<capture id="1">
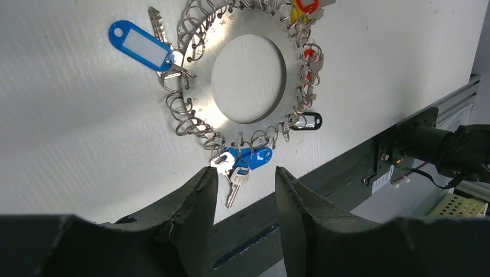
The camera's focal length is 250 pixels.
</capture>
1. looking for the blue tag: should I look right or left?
Left
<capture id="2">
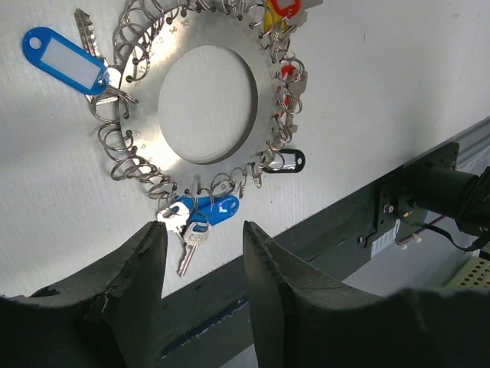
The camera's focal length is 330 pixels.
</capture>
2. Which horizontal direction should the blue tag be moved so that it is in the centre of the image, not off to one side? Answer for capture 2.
Right
